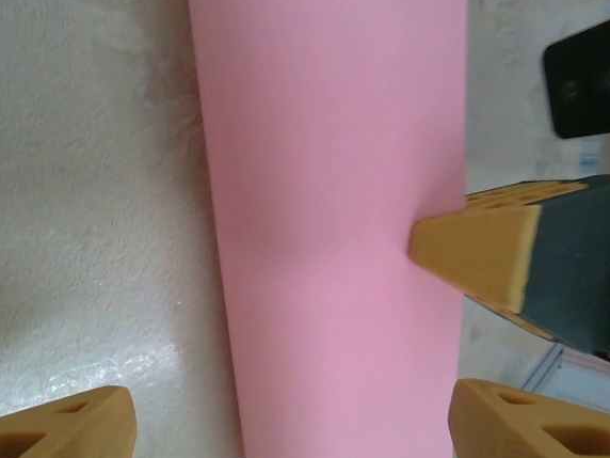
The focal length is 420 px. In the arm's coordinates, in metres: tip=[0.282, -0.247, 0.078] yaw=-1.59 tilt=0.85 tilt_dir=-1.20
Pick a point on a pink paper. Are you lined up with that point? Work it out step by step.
Pink paper: pixel (333, 93)
Going straight down, the gripper lands at: (151, 331)
Error right in the image ~ 0.037 m
Error up in the image ~ 0.074 m
Image right, in the arm's axes = (cos(yaw), sin(yaw)) = (cos(-1.59), sin(-1.59)) = (-0.019, -1.000)
Image up, in the arm's axes = (-sin(yaw), cos(yaw)) = (1.000, -0.019)
Move = error right * image right + error up * image up = 0.037 * (-0.019, -1.000) + 0.074 * (1.000, -0.019) = (0.073, -0.038) m
Target = tip + move = (0.282, -0.247) + (0.073, -0.038) = (0.355, -0.285) m
Length of the move = sqrt(0.073**2 + (-0.038)**2) = 0.082 m
Lined up (within 0.02 m)? 0.082 >= 0.02, so no
